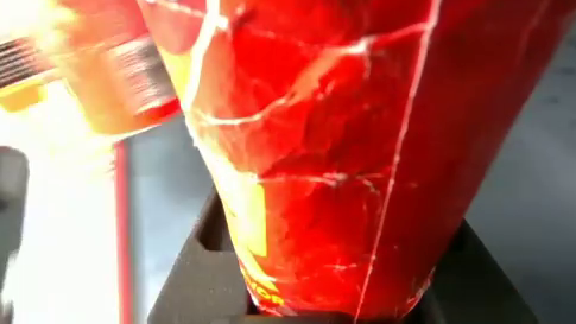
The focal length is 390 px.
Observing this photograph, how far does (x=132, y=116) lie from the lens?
195 millimetres

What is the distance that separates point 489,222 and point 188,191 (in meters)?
0.199

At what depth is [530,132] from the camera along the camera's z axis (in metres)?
0.276

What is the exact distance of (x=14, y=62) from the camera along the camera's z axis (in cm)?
59.1

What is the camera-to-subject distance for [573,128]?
0.836 feet

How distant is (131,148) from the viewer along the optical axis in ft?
1.022

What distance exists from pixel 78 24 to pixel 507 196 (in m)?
0.259

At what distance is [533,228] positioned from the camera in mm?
235

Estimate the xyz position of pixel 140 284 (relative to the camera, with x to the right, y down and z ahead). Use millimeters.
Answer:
(-88, 73, 238)

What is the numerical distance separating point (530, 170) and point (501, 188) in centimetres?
2.5

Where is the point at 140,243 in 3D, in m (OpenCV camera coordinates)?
(-0.095, 0.052, 0.254)

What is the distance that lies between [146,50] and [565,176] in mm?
263

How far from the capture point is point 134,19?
0.564 ft

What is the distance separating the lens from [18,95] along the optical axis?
62.3 cm

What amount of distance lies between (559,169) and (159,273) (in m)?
0.264

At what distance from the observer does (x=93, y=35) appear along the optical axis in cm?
17.0

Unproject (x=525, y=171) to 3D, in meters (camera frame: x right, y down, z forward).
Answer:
(0.158, 0.006, 0.259)
